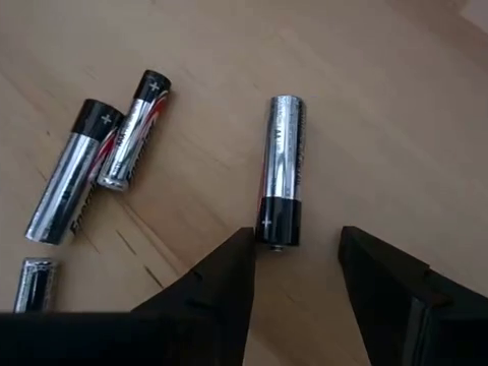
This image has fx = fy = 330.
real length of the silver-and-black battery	5.1 centimeters
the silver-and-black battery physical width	1.1 centimeters
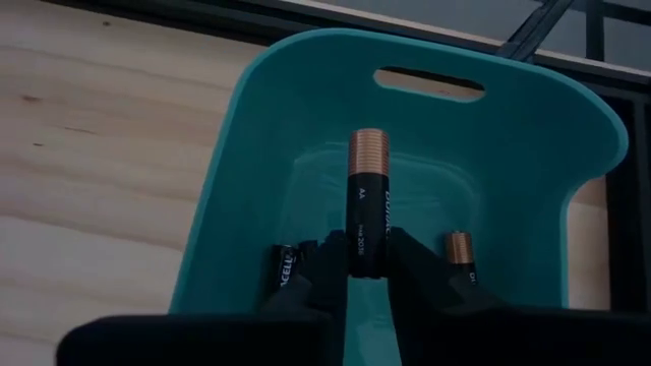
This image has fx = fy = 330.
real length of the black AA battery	4.8 centimeters
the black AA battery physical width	1.3 centimeters
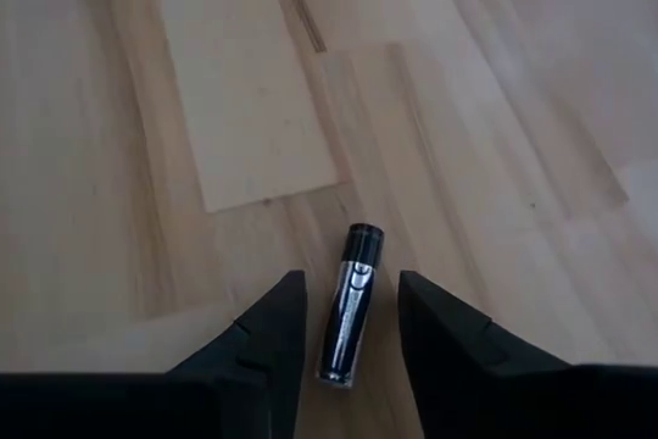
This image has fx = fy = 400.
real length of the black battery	4.3 centimeters
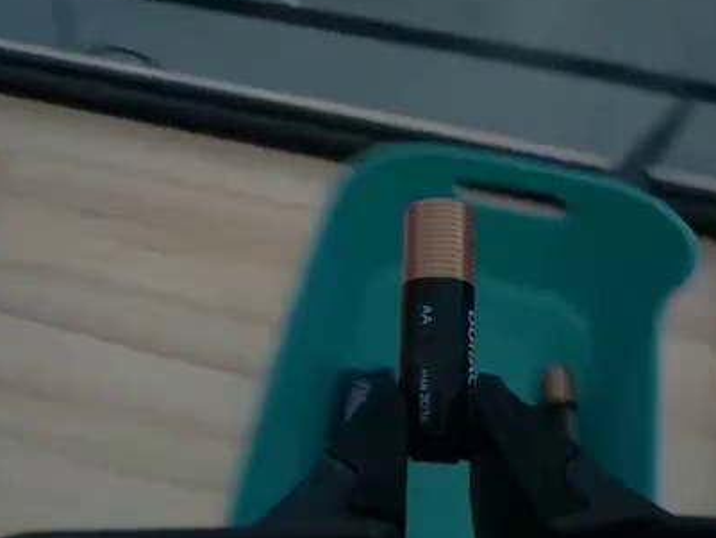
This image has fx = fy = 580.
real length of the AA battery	4.8 centimeters
